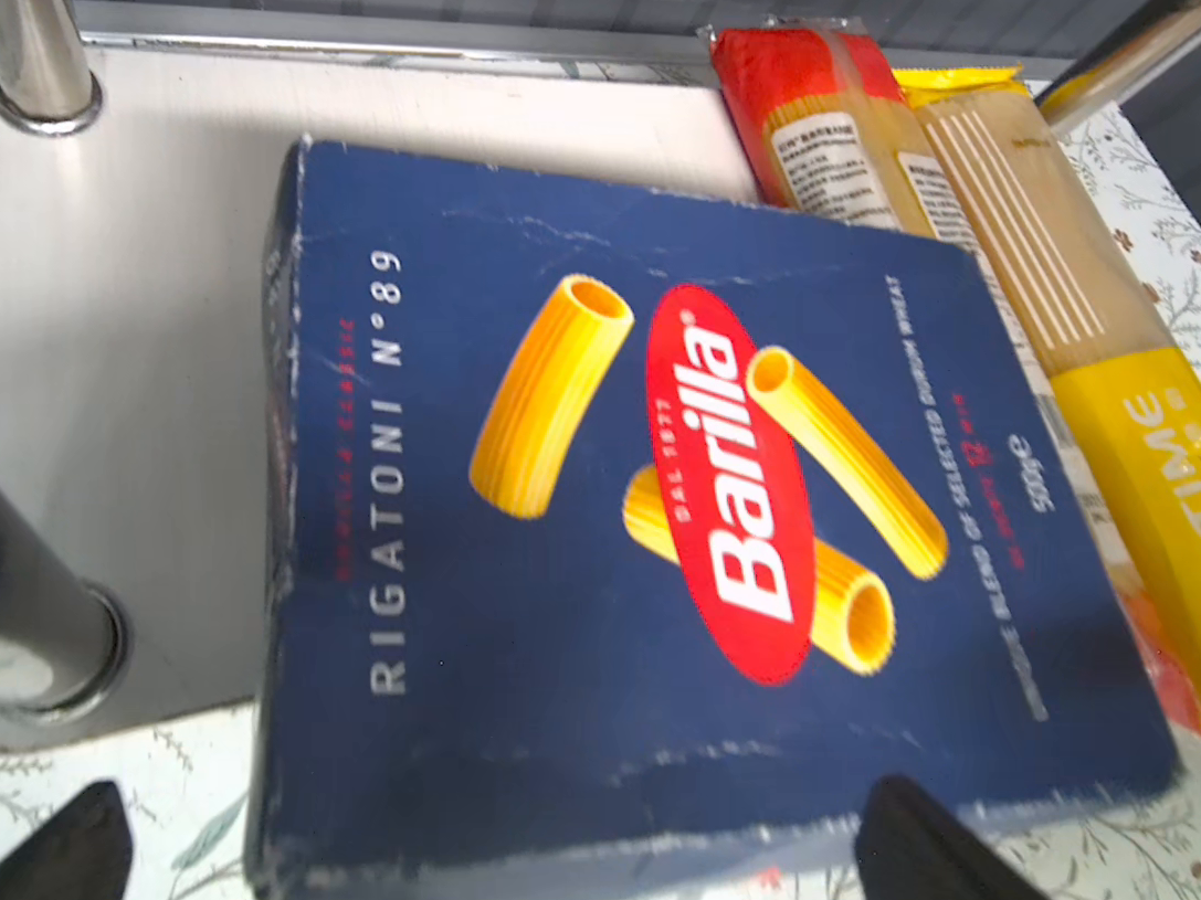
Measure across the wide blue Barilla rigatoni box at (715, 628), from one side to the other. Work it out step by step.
Real span: about 14.7 cm
Edges: (707, 877), (729, 203)
Apparent span = sqrt((729 - 707)^2 + (877 - 203)^2) = 674 px
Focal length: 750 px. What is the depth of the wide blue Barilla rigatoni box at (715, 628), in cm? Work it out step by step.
Distance from the camera = focal length * real span / apparent span = 750 * 14.7 / 674 = 16.4 cm
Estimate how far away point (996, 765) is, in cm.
15.3
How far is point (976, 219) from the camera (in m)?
0.323
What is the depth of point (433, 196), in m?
0.174
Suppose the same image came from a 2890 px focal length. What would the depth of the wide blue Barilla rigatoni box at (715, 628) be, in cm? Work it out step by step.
Distance from the camera = focal length * real span / apparent span = 2890 * 14.7 / 674 = 63.0 cm
